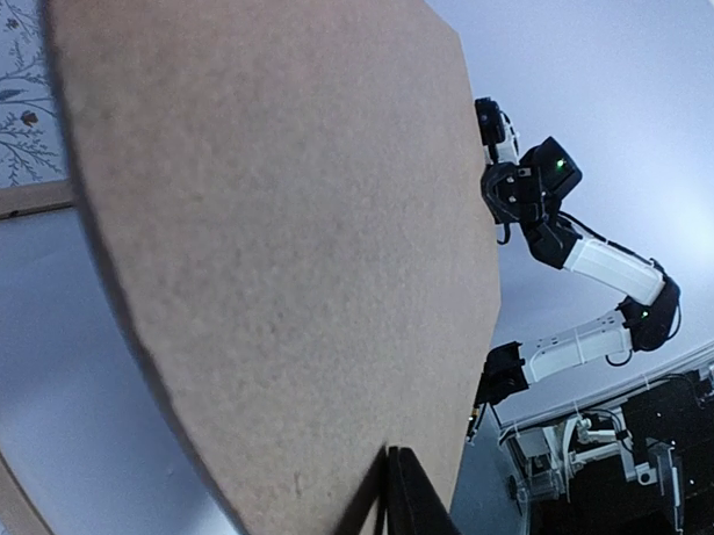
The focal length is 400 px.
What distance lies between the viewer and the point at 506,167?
1.258 feet

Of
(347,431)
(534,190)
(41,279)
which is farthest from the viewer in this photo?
(534,190)

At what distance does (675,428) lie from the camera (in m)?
0.685

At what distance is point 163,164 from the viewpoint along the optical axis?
0.054 meters

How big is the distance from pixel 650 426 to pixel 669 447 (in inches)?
6.75

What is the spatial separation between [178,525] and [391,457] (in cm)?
21.4

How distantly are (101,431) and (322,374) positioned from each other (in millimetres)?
204

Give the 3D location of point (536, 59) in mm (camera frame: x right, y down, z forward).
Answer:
(370, -425, 678)

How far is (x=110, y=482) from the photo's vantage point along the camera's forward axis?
183 millimetres

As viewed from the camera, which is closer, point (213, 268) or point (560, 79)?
point (213, 268)

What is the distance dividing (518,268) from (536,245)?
1.076 ft

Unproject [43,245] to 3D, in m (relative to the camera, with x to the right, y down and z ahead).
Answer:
(-0.207, -0.014, 0.204)

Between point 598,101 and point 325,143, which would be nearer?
point 325,143

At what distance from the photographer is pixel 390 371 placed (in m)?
0.108

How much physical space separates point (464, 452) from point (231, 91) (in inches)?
28.38

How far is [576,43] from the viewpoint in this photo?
0.638m

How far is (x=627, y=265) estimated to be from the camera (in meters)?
0.483

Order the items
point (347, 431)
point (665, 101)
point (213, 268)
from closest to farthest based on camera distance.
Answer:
point (213, 268) → point (347, 431) → point (665, 101)

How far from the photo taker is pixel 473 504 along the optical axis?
1.945 ft

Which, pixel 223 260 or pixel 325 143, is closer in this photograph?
pixel 223 260

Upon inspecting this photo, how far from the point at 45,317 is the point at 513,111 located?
2.680 ft

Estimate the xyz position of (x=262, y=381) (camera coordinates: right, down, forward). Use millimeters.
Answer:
(-16, 20, 65)

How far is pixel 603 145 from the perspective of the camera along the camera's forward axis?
26.41 inches
